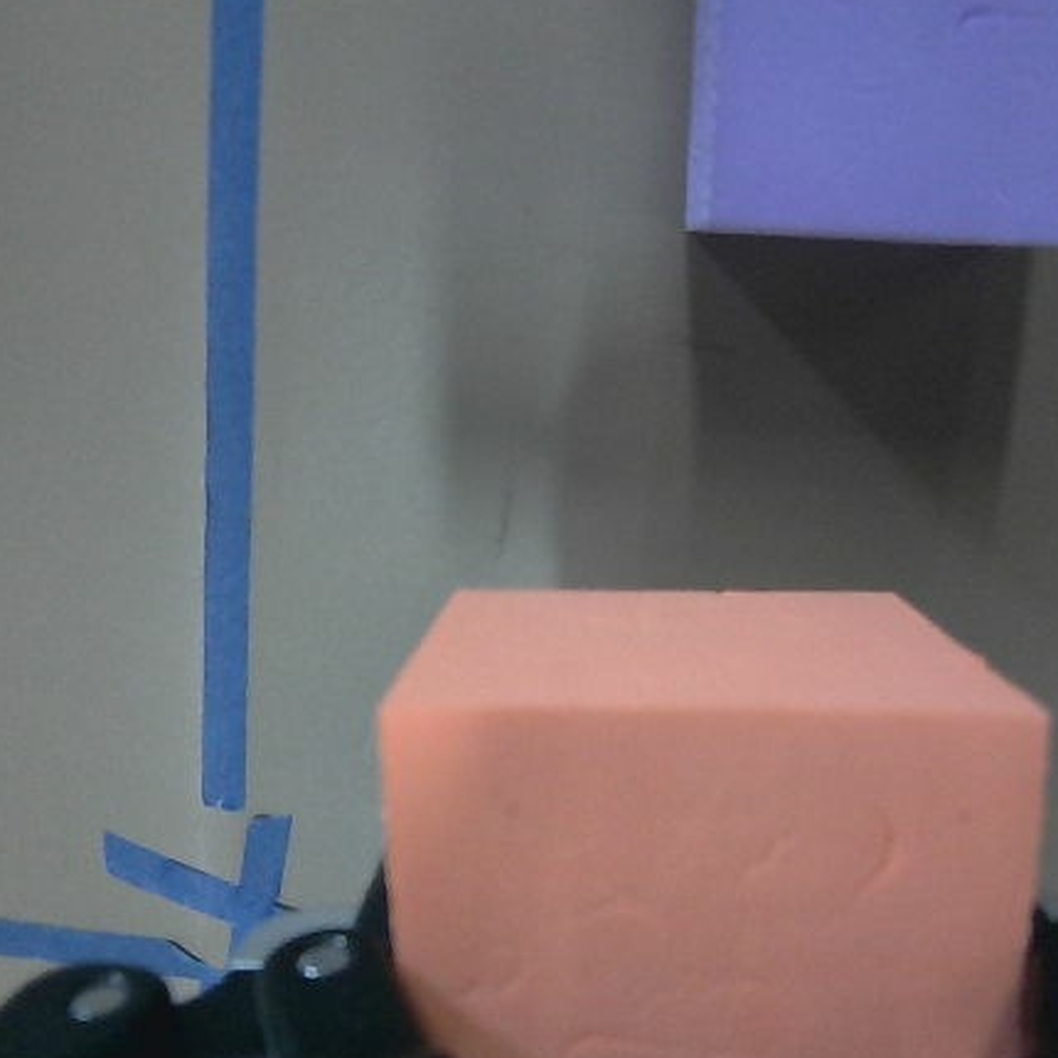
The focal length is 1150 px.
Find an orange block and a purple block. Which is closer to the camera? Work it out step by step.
Orange block: pixel (712, 840), depth ≈ 10.3 cm
Purple block: pixel (918, 104), depth ≈ 16.0 cm
Depths: 10.3 < 16.0
Closer to the camera: orange block
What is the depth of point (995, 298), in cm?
22.6
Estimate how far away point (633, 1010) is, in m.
0.107
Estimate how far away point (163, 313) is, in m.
0.233
